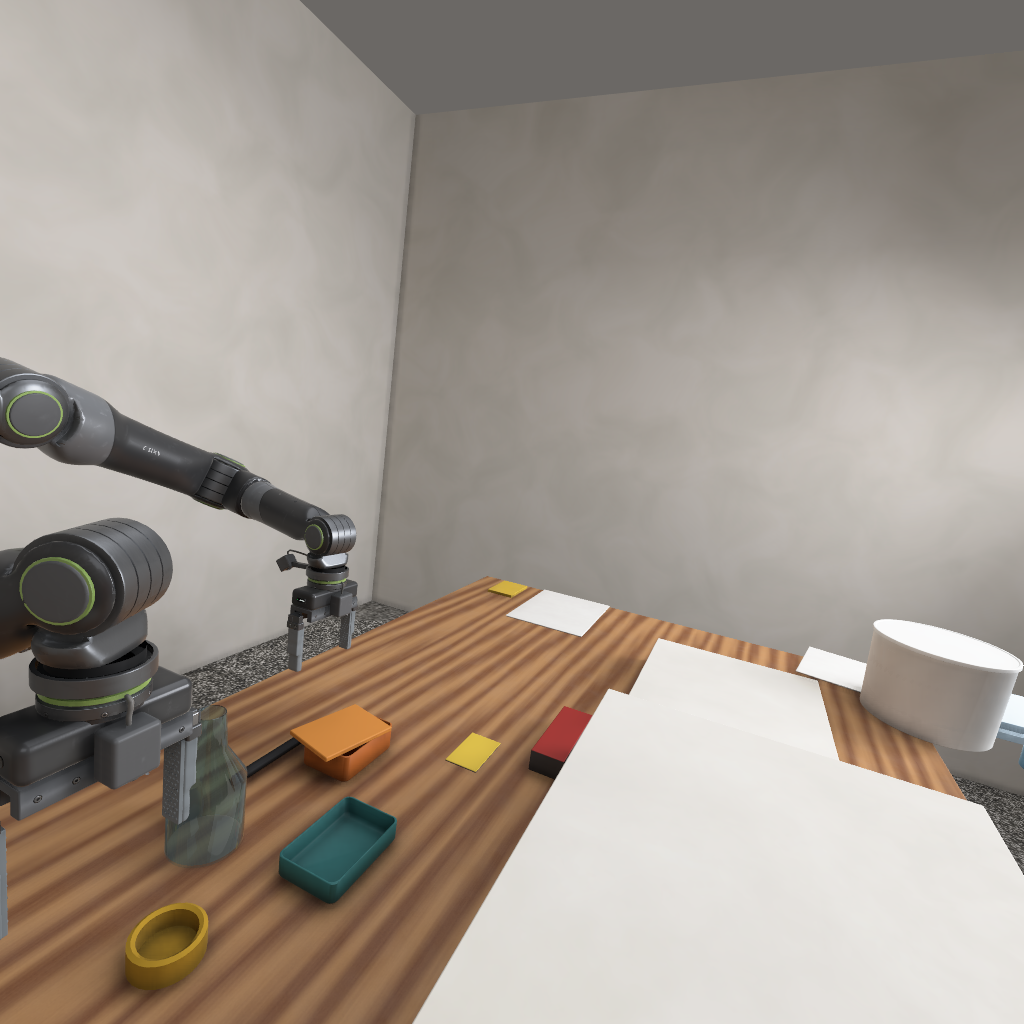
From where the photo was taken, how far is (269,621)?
2937mm

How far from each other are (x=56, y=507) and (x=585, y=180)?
2793 mm

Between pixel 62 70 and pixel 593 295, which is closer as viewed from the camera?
pixel 62 70

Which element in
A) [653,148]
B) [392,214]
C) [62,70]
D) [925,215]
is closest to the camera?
[62,70]

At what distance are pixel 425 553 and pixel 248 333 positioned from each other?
1620 millimetres

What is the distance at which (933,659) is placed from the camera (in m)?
1.213

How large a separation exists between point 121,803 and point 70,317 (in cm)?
179.9

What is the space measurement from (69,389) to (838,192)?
2.956 m

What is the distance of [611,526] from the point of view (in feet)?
9.947

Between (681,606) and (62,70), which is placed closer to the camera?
(62,70)

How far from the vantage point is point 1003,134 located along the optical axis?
7.302ft

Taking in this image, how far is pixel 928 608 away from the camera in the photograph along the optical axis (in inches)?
97.91

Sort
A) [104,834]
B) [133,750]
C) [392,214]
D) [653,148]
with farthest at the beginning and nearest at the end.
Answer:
[392,214] > [653,148] > [104,834] > [133,750]

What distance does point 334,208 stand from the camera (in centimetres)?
282.3

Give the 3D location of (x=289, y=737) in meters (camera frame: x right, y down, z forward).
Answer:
(-0.383, 0.388, 0.952)

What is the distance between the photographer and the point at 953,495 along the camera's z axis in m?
2.409

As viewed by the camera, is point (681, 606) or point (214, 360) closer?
point (214, 360)

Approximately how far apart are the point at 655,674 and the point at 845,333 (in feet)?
6.880

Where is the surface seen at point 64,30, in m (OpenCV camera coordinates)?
(-1.382, -1.487, 1.711)

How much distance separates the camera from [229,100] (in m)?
2.224

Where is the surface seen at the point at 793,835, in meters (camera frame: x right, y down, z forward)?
(0.330, 0.380, 0.650)

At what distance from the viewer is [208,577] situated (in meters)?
2.544

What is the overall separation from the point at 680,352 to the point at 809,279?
631 millimetres
